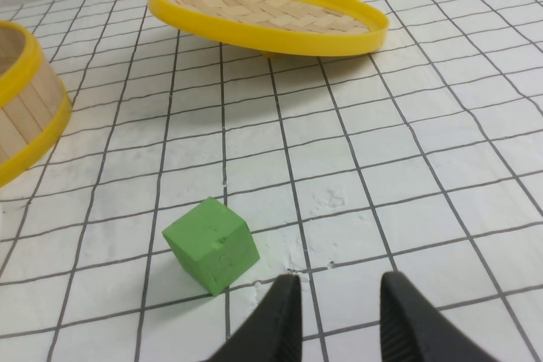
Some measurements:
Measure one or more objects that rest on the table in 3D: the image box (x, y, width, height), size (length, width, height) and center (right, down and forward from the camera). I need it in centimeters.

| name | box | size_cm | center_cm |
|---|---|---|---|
| green cube | [162, 198, 97, 98] | [3.7, 3.3, 3.5] | [-3.3, 4.0, 26.5] |

